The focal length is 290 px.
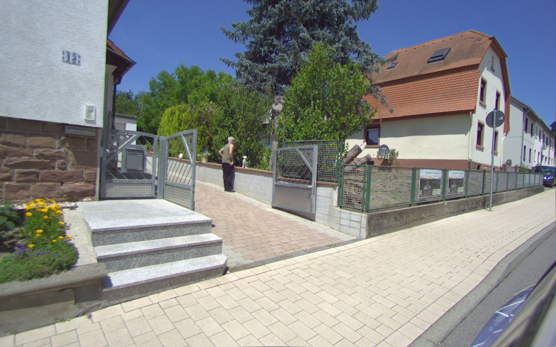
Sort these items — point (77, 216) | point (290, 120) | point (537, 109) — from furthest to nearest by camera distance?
point (537, 109) > point (290, 120) > point (77, 216)

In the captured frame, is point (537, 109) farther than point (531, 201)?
Yes

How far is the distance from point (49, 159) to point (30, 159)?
8.3 inches

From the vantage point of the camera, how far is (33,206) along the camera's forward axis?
11.0 ft

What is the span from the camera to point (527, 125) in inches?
1145

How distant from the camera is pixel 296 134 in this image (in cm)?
702

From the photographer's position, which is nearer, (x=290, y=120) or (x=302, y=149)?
(x=302, y=149)

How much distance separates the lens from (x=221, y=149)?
8.88m

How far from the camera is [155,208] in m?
4.30

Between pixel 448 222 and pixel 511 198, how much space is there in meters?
8.69

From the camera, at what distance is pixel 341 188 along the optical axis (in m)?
5.98

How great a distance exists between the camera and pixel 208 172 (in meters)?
10.1

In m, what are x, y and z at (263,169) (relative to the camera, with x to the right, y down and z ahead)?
(-0.31, -0.01, 8.53)

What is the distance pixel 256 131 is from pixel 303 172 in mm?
3616

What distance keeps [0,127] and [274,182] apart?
5069 mm

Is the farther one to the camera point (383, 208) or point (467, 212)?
point (467, 212)

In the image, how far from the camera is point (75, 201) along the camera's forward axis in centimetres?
449

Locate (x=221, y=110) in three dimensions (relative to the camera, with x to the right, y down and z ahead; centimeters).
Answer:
(-189, -202, 1020)

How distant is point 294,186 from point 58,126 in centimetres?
452

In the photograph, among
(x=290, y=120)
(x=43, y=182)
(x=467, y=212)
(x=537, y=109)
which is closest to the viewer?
(x=43, y=182)

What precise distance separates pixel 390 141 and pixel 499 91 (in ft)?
28.1

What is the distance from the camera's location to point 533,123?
1226 inches

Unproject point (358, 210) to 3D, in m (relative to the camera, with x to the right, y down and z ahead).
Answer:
(1.63, 0.75, 5.60)
